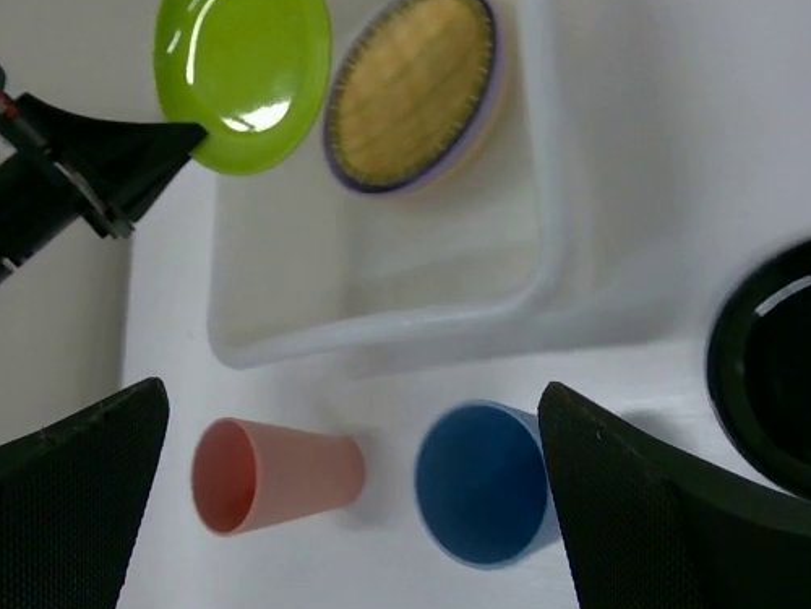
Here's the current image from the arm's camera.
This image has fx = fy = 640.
Which way the lime green plate at (240, 44) moves to reach the black plate at (795, 336), left or right in the image: right.
The lime green plate at (240, 44) is the target; the vertical direction the black plate at (795, 336) needs to travel in the image is up.
